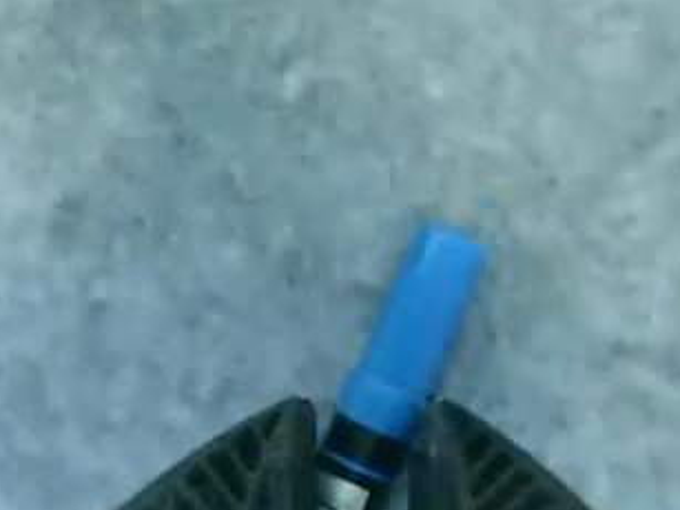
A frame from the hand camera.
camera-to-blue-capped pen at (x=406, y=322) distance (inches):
5.2
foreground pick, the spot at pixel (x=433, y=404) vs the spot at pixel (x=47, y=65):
spot at pixel (x=433, y=404)
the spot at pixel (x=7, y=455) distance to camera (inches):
5.9
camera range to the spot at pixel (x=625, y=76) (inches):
5.2
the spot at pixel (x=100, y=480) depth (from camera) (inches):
5.7
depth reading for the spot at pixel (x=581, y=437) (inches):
5.1
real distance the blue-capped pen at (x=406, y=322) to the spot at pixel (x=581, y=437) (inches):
1.1
